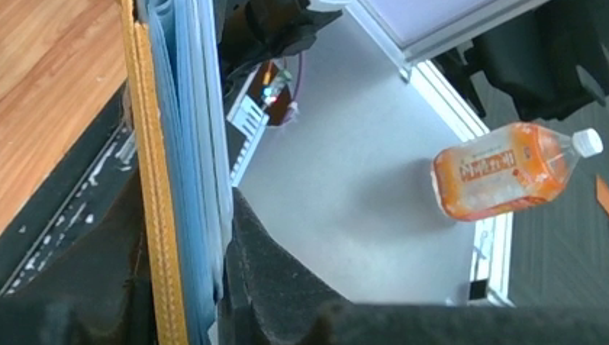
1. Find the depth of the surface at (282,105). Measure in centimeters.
72.7
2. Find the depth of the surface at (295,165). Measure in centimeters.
71.5
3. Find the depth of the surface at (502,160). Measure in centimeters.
83.9
